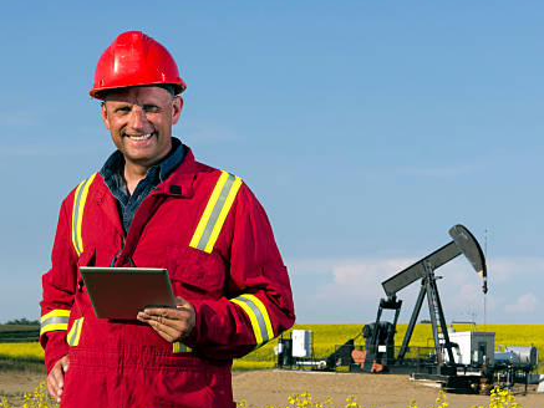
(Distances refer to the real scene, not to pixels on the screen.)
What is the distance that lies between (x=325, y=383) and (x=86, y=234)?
2388 centimetres

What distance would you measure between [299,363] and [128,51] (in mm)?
29242

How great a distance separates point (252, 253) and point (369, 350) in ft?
86.9

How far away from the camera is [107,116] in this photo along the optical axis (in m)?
3.46

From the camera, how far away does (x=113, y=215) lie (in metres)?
3.37

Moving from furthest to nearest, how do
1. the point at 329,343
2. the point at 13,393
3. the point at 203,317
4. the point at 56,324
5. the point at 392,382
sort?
the point at 329,343 > the point at 392,382 > the point at 13,393 > the point at 56,324 > the point at 203,317

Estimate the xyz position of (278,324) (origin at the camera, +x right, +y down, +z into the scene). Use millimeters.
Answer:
(22, 425, 3210)

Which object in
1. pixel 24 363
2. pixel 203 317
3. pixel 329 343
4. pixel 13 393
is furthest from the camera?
pixel 329 343

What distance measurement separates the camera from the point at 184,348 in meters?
3.12

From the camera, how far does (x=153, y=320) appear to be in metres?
2.89

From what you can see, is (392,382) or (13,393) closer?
(13,393)

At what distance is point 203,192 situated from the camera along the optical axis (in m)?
3.39

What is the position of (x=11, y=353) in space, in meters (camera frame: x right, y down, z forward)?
(-9.88, 5.70, 34.74)

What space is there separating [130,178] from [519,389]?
27.0 metres

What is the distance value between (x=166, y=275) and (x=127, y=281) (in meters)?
0.16

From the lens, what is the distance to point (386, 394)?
2407cm

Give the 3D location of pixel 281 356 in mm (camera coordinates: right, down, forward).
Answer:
(353, 5416, 32193)

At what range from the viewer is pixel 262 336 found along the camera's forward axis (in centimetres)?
315

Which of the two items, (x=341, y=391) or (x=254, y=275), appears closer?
(x=254, y=275)

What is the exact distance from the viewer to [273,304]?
10.6 feet

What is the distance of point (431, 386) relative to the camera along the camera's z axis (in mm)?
26501

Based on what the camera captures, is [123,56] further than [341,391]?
No

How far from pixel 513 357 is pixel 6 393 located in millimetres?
15745
